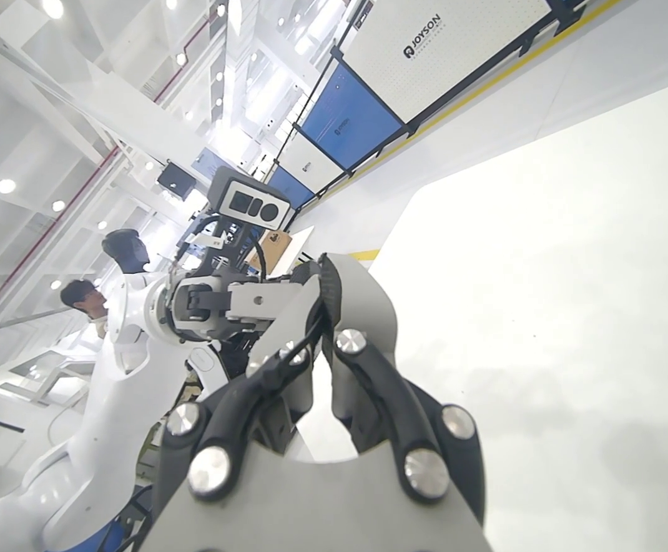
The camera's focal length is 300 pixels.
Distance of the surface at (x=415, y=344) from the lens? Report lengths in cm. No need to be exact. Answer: Close to 40 centimeters.
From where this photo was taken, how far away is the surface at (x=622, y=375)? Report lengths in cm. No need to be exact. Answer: Approximately 21 centimeters.
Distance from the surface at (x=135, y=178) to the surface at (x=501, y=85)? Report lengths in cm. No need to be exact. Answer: 570 centimeters
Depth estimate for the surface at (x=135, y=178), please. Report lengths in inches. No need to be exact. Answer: That's 199 inches.
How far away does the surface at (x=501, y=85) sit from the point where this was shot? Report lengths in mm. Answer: 1981 millimeters from the camera.
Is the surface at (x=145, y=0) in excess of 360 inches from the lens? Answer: No.
